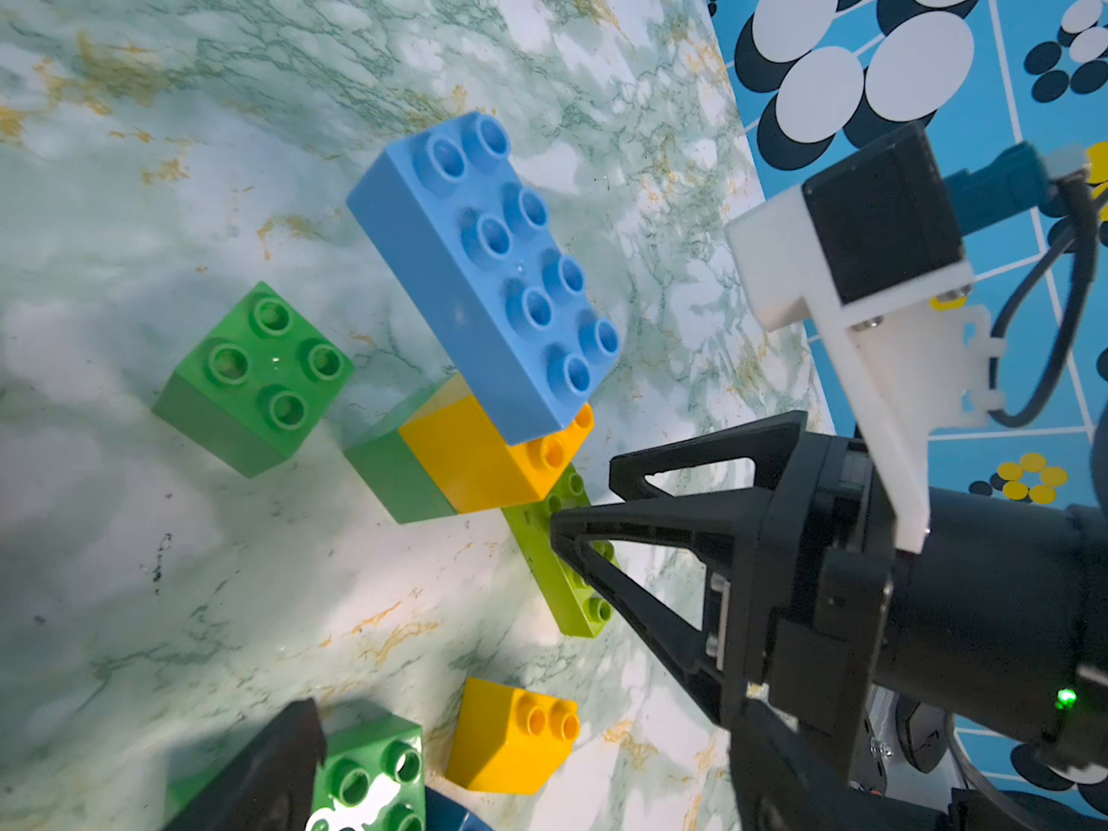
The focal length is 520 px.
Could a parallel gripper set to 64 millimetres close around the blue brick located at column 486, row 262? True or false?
True.
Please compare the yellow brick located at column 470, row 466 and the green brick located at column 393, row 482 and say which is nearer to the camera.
The yellow brick.
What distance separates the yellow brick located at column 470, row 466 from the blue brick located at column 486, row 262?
Approx. 55 millimetres.
